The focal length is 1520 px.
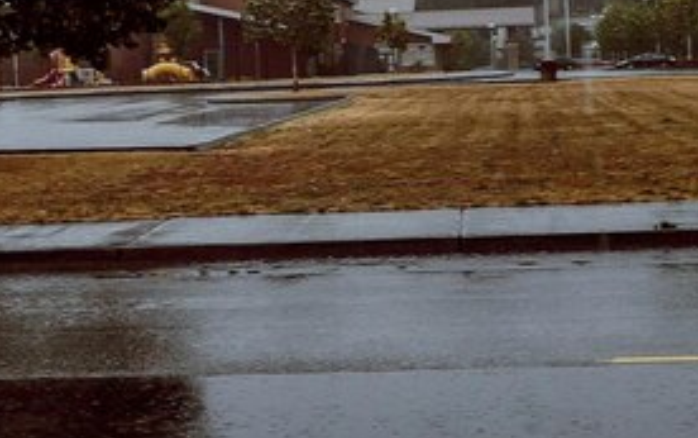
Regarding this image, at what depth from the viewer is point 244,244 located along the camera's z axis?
1303 cm

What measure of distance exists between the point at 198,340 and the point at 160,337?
0.28 metres

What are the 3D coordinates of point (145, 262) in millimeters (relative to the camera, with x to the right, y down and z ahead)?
(-1723, 362, 12860)

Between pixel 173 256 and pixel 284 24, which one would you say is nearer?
pixel 173 256

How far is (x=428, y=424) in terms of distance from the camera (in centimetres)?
668

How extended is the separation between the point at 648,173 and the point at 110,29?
26.0ft

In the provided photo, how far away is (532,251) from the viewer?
1260 cm

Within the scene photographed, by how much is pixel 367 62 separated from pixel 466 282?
67.9 m

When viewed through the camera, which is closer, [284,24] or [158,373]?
[158,373]

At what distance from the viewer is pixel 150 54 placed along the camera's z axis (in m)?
71.1

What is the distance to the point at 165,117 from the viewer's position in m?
35.2

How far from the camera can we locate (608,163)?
19905 millimetres

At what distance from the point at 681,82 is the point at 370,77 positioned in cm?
2203

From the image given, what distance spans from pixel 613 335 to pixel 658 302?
1232 millimetres

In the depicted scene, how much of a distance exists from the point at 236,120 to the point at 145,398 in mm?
26079

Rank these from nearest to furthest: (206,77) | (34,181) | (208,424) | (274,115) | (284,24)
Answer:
(208,424)
(34,181)
(274,115)
(284,24)
(206,77)

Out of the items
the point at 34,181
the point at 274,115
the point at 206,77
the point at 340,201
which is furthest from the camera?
the point at 206,77

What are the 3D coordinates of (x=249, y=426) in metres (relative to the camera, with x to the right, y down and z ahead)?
(-0.44, 0.91, 6.73)

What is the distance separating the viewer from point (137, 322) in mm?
9679

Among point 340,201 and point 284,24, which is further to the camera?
point 284,24

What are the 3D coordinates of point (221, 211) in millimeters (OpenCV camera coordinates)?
(-1341, -82, 15939)

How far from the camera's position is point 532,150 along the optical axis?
22.3m

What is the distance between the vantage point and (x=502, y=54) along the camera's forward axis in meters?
70.3
